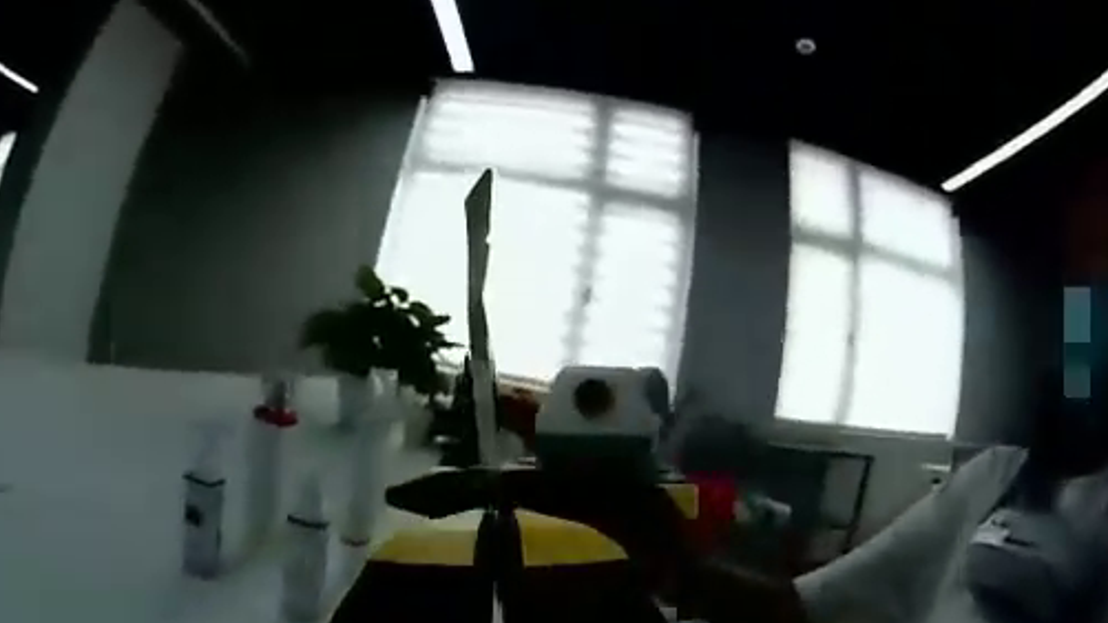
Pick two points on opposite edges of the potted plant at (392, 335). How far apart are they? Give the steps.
Physical size ≈ 28.7 cm
Edges: (330, 366), (437, 314)
Size in the image = sqrt((437 - 330)^2 + (366 - 314)^2) = 119 px
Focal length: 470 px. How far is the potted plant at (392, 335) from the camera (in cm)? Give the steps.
Depth = focal length * physical size / size in the image = 470 * 28.7 / 119 = 113.4 cm
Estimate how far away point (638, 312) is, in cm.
242.9
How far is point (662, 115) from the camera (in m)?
2.601
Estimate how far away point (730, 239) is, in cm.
240.1
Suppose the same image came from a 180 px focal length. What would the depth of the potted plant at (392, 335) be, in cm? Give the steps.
Depth = focal length * physical size / size in the image = 180 * 28.7 / 119 = 43.4 cm
